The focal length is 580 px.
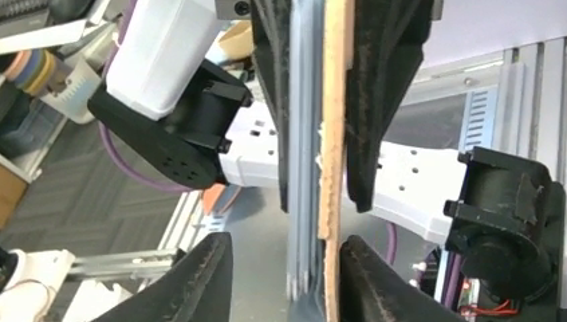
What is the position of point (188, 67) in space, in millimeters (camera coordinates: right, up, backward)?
(-67, 66, -412)

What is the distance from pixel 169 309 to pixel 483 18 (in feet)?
2.247

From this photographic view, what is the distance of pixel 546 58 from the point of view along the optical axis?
67.2 centimetres

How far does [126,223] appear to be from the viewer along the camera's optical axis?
2664mm

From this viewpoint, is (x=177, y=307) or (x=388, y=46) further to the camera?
(x=388, y=46)

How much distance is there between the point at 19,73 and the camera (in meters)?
3.361

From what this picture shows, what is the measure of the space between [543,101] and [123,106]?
0.449 m

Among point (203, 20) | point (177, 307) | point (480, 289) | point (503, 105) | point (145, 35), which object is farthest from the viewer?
point (503, 105)

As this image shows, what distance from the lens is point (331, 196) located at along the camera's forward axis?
106mm

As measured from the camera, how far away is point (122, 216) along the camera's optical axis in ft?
8.934

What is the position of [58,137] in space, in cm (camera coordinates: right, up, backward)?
(-148.6, 15.4, -385.5)

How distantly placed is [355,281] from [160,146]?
0.387 metres

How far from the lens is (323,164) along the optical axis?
0.107 meters

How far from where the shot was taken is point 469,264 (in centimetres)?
45.0

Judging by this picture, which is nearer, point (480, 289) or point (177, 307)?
point (177, 307)

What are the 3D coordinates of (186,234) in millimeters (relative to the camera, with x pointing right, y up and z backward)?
(-141, -107, -852)

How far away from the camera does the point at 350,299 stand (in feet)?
0.346

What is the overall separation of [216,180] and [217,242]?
364 millimetres

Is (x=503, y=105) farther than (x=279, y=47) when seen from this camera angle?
Yes

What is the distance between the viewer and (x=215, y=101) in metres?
0.487

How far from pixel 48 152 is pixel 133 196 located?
4.318 feet

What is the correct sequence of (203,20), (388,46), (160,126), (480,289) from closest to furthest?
(388,46) < (203,20) < (160,126) < (480,289)

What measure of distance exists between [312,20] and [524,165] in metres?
0.374
